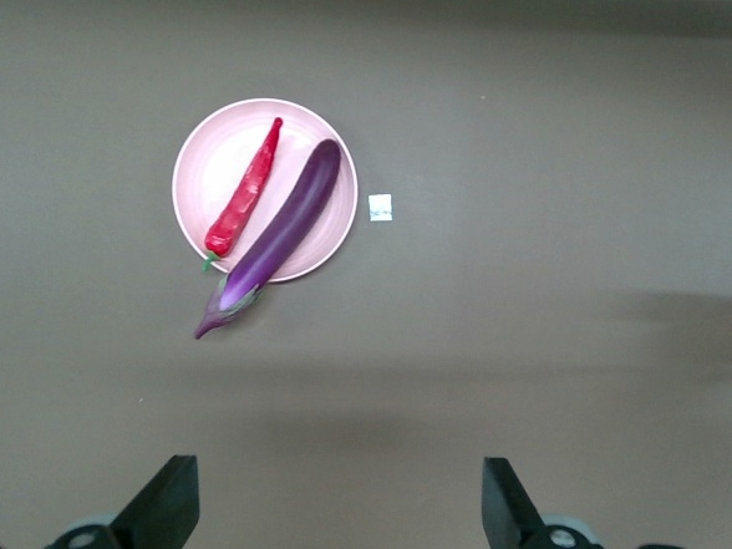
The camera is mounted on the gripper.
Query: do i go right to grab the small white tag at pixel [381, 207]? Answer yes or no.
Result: yes
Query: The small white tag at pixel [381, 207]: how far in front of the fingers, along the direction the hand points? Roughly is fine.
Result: Something like 40 cm.
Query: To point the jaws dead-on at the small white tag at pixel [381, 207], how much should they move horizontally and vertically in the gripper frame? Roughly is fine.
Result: It's 2 cm to the right and 12 cm up.
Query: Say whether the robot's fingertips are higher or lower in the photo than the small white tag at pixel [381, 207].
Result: In the photo, the robot's fingertips appear lower than the small white tag at pixel [381, 207].
